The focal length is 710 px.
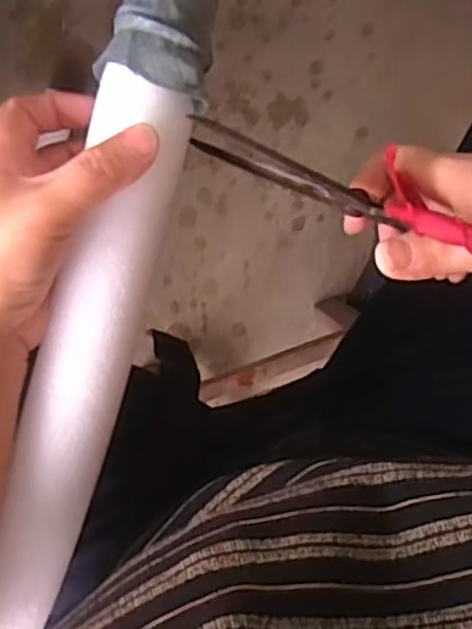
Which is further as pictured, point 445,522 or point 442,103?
point 442,103

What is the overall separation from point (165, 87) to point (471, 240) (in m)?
0.147

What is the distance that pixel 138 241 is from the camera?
319 mm

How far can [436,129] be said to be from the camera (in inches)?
39.40

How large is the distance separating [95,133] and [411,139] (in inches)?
29.73

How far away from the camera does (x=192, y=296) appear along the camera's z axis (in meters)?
1.004

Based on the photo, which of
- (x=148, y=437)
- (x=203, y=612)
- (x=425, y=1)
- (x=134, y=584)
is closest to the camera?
(x=203, y=612)

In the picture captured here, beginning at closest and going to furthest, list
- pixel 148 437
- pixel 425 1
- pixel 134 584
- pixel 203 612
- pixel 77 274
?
pixel 203 612 → pixel 134 584 → pixel 77 274 → pixel 148 437 → pixel 425 1

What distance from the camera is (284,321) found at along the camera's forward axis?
101.2cm

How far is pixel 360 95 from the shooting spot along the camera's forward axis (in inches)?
39.05

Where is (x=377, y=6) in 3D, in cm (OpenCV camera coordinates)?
(18.6, -40.9, 97.3)

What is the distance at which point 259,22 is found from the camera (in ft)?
3.181

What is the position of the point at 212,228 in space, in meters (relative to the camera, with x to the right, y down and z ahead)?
(-0.034, -0.120, 0.998)

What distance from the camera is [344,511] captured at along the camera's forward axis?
24.6 cm

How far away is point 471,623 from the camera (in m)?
0.224

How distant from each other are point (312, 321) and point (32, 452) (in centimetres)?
70.7

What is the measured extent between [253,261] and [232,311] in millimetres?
76

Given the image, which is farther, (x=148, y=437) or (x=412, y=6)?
(x=412, y=6)

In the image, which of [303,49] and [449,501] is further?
[303,49]

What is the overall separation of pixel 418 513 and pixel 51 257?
0.175 m

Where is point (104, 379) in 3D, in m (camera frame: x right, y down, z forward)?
(-0.061, 0.030, 0.324)

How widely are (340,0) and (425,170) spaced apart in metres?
0.704

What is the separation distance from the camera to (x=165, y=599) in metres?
0.215
